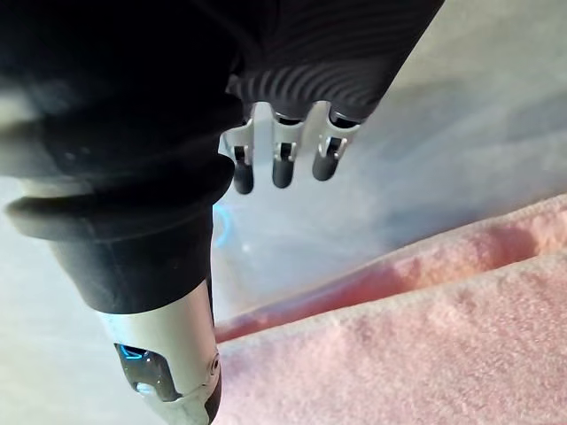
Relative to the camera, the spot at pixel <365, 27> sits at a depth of 6.2 cm.
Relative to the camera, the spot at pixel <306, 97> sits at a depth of 9.1 cm.
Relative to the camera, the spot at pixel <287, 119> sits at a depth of 12.9 cm.
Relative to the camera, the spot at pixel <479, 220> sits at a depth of 20.0 cm.
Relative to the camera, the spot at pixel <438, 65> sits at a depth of 17.8 cm.
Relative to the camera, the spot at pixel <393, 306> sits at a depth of 20.7 cm.
